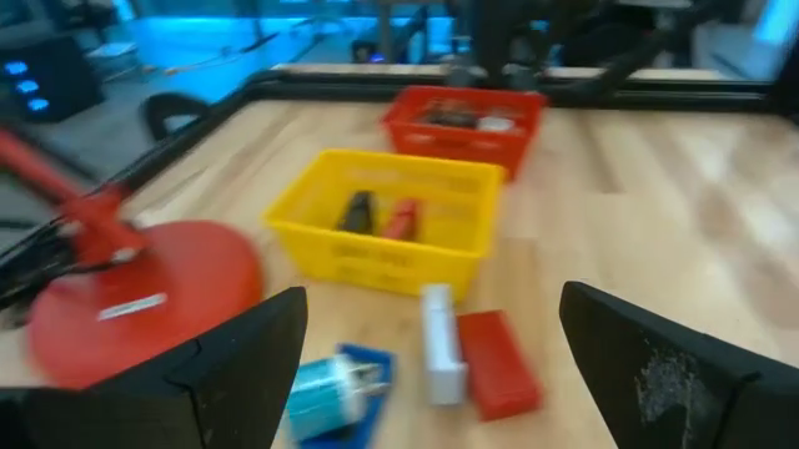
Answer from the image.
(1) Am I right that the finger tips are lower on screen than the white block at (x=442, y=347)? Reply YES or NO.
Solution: NO
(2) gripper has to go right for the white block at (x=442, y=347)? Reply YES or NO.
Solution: YES
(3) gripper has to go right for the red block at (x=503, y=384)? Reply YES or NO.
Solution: YES
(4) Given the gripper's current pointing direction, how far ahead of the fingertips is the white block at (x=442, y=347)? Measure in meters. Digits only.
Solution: 0.085
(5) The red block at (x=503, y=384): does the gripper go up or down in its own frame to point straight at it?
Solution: down
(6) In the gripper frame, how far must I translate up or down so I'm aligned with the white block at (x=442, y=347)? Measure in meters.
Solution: 0.078 down
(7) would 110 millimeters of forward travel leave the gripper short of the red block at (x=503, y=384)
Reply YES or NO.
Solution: NO
